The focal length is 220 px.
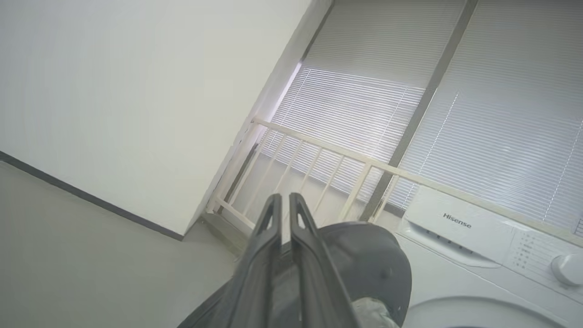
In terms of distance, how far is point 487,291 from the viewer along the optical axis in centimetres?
41.2

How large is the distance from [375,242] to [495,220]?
37.9 cm

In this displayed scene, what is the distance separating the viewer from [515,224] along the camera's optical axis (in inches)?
17.17

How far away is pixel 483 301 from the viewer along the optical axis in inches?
16.24

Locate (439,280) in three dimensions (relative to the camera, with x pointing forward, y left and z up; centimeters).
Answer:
(44.9, -30.1, -22.1)

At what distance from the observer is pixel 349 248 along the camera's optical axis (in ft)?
0.781

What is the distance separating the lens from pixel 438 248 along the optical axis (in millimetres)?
463

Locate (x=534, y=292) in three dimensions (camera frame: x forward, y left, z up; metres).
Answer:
(0.381, -0.442, -0.218)

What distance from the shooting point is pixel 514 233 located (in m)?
0.430

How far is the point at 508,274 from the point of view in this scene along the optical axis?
408 millimetres

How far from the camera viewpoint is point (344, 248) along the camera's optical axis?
0.238 m

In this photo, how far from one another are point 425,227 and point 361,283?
0.313 meters

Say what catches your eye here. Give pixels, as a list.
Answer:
- dial (567, 269)
